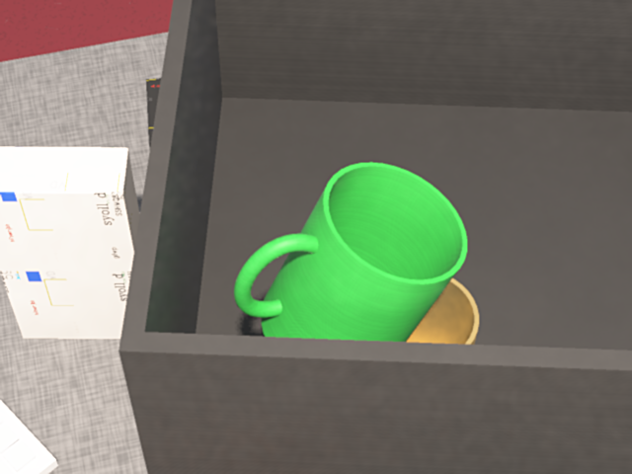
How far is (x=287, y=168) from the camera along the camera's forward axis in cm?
100.9

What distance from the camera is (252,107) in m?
1.049

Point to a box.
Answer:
[67,239]

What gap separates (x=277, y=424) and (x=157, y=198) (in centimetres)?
15.1

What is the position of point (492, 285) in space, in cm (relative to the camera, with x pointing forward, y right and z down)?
(94.1, 13.8, 3.8)

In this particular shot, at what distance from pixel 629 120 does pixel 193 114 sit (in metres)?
0.410

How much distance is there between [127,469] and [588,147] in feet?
1.543

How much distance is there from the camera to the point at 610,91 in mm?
1031

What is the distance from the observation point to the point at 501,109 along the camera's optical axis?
1.051m

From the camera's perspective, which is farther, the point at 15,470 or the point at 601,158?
the point at 601,158

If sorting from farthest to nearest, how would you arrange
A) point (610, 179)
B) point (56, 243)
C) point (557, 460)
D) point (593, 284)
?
point (610, 179) > point (593, 284) > point (56, 243) > point (557, 460)

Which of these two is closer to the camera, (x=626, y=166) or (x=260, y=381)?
(x=260, y=381)

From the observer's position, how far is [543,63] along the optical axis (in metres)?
1.007

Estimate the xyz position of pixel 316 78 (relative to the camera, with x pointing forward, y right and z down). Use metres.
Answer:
(1.031, 0.000, -0.136)

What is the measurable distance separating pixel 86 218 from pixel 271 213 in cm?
22.2

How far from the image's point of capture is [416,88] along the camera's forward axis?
1.037m

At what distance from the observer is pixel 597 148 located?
1.025m

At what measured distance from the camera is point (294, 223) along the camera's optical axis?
975mm
